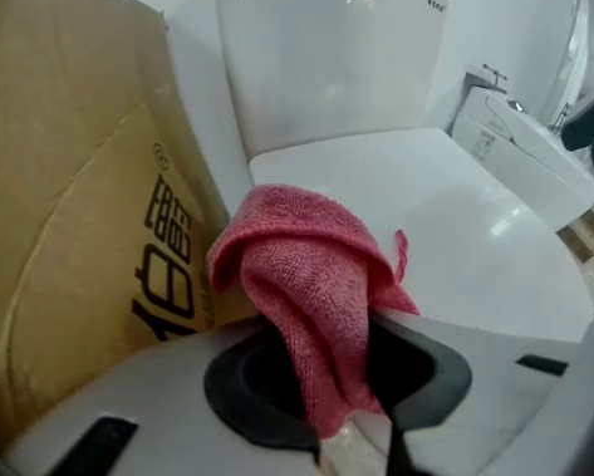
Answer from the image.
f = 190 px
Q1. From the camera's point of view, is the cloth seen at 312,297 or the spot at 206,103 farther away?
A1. the spot at 206,103

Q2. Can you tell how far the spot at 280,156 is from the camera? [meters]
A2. 0.222 meters

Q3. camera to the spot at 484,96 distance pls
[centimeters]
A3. 37.4 centimeters

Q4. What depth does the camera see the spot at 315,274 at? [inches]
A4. 2.9 inches

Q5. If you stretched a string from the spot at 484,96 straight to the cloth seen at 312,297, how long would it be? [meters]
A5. 0.921 meters

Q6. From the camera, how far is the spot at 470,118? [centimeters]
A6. 46.7 centimeters

